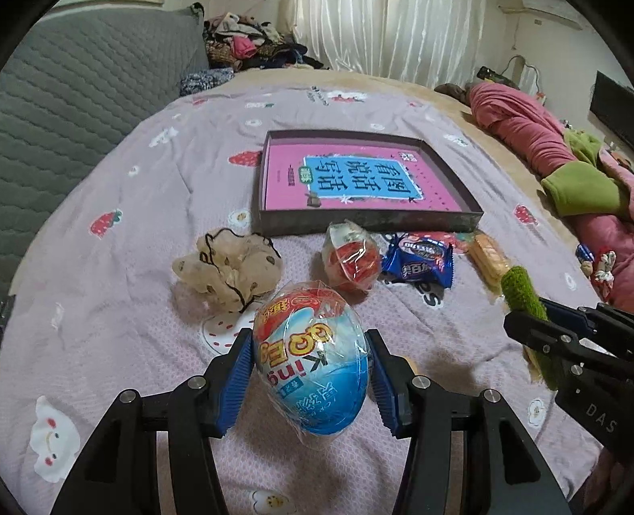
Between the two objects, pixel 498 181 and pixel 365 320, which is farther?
pixel 498 181

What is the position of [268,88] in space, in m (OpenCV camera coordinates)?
(-0.181, -0.652, 0.784)

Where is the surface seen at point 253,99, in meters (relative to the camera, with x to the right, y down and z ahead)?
(-0.197, -0.509, 0.661)

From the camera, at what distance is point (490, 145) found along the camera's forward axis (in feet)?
1.999

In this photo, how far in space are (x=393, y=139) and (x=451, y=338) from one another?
401 mm

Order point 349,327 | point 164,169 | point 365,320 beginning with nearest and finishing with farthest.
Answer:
point 349,327 → point 365,320 → point 164,169

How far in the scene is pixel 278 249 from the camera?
0.875 feet

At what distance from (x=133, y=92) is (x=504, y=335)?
1127mm

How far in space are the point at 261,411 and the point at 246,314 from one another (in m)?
0.084

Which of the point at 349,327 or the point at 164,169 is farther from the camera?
the point at 164,169

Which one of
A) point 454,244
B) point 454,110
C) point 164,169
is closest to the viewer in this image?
point 454,244

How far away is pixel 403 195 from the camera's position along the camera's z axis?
1.079 ft

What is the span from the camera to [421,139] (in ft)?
1.747

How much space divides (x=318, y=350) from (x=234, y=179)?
1.088ft

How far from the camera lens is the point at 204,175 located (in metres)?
0.360

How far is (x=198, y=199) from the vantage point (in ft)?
1.048

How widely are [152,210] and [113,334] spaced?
0.627 ft

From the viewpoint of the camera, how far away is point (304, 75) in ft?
3.607

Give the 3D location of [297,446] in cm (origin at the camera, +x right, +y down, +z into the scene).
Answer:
(-1.3, 13.4, 13.8)

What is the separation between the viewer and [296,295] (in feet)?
0.364

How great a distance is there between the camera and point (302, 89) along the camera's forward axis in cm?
79.4

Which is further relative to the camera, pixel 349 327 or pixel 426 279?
pixel 426 279

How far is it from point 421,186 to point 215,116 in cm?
53.7
